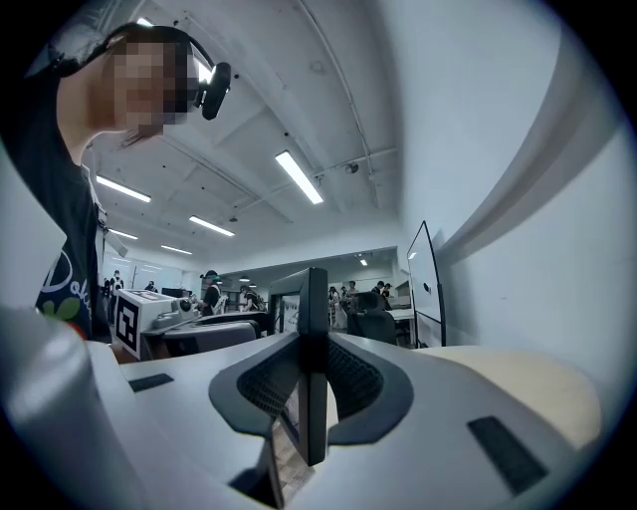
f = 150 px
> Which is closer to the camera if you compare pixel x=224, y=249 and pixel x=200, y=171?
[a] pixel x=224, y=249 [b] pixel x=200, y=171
b
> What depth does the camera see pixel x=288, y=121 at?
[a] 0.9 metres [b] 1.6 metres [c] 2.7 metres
b
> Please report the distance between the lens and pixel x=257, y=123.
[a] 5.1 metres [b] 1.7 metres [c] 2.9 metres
b
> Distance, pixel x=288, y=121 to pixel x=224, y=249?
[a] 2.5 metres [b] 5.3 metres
b
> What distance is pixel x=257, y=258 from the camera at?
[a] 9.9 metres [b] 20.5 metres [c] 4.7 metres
c
